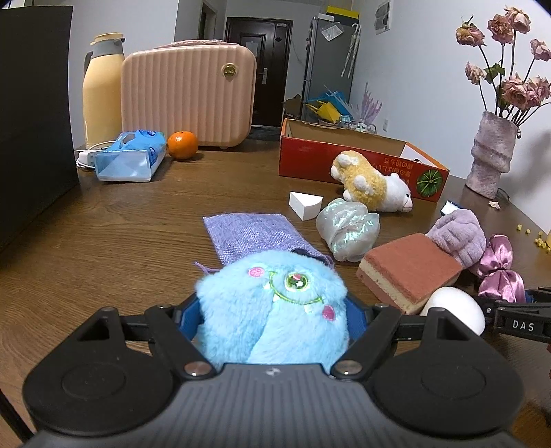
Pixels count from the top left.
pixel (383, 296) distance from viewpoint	209 mm
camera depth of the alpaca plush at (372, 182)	323 mm
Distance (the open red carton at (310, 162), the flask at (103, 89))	514 mm
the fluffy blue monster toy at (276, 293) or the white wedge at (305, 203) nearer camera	The fluffy blue monster toy
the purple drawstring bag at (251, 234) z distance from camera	225 mm
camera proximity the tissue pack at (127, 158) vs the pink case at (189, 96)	The tissue pack
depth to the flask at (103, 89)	443 mm
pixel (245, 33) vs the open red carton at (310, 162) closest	The open red carton at (310, 162)
